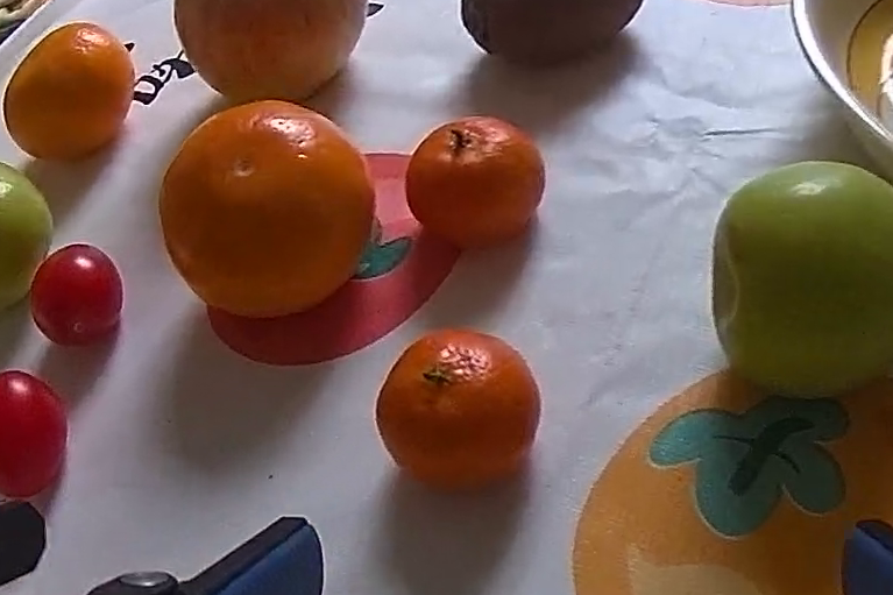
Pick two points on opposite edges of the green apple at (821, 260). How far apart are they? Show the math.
True size: about 5.4 cm
Edges: (821, 161), (821, 397)
Size in pixels = 397 - 161 = 236 px
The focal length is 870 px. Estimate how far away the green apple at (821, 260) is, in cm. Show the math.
Distance from the camera = focal length * true size / size in pixels = 870 * 5.4 / 236 = 19.9 cm
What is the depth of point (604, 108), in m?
0.283
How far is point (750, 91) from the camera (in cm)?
28.0
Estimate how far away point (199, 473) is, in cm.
21.7
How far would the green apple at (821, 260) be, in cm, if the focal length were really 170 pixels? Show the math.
Distance from the camera = focal length * true size / size in pixels = 170 * 5.4 / 236 = 3.9 cm
